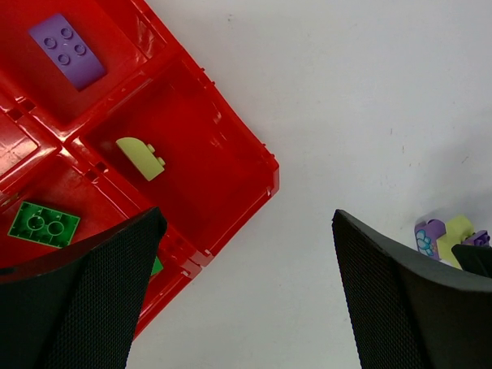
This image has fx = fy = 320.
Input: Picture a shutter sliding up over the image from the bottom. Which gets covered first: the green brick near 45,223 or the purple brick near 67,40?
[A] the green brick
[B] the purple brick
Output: [A]
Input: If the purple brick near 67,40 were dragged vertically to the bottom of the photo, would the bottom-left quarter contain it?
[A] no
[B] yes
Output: [B]
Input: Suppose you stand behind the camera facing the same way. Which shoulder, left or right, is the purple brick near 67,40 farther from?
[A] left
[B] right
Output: [B]
